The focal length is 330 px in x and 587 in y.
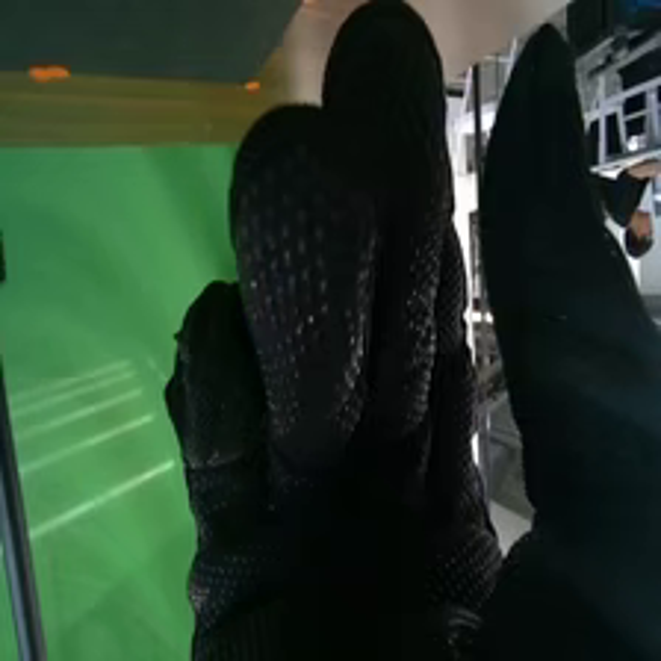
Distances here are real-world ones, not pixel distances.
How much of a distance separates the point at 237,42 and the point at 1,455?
1.068 ft

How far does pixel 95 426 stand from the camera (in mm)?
1030

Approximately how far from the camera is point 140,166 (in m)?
1.085

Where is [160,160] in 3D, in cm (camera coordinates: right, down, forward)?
(-58.5, -31.9, 112.1)

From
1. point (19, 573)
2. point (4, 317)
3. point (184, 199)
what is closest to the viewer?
point (19, 573)

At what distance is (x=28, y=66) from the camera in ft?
0.734

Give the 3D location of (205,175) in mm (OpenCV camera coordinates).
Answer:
(-467, -312, 1205)

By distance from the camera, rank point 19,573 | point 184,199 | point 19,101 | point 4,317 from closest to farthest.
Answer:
point 19,101 → point 19,573 → point 4,317 → point 184,199

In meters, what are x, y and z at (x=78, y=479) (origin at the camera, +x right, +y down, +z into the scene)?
(-0.777, 0.259, 1.004)

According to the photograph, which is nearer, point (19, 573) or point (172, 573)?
point (19, 573)

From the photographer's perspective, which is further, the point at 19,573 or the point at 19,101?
the point at 19,573

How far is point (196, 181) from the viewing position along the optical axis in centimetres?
118.9

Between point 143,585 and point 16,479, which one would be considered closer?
point 16,479

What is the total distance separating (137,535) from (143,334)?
0.376m

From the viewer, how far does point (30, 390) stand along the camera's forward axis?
947 mm

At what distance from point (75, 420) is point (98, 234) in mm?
327

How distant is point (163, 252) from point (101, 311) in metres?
0.210

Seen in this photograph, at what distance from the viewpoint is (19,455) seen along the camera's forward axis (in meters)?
0.931

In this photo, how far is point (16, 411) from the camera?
0.931 meters

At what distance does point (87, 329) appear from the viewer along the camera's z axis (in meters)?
1.015

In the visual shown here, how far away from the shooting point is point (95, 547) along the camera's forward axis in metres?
1.031

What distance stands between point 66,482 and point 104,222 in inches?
17.93

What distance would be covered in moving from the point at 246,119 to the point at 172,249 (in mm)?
903
